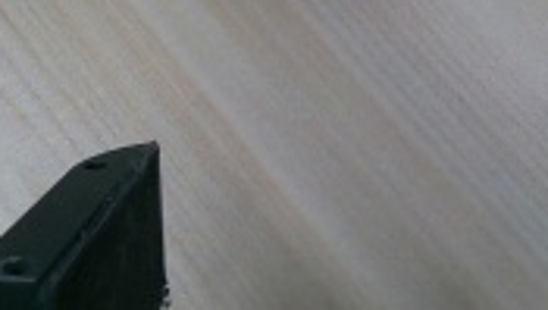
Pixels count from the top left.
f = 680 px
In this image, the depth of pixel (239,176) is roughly 14.6 centimetres.
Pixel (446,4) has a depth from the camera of 15.4 centimetres.
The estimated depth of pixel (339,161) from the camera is 14.5 centimetres.
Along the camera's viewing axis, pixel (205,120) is 14.9 centimetres out.
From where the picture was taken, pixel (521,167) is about 14.3 centimetres away.
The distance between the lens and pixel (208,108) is 15.0 centimetres.
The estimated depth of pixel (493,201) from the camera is 14.1 centimetres.
